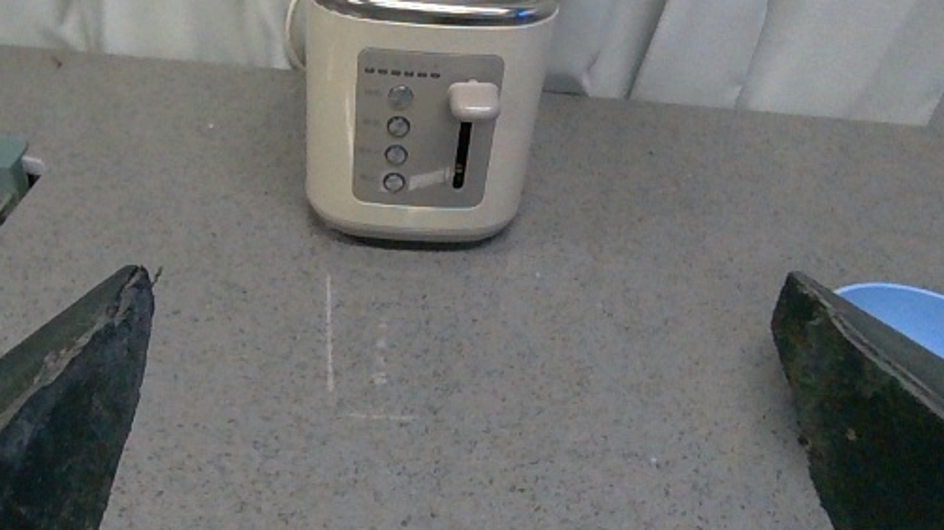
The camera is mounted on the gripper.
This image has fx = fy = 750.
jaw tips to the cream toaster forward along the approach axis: 0.324 metres.
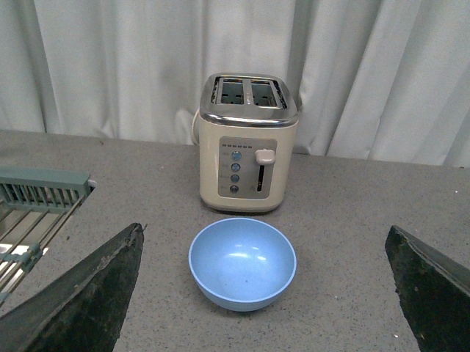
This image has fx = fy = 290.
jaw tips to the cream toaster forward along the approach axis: 0.323 metres.
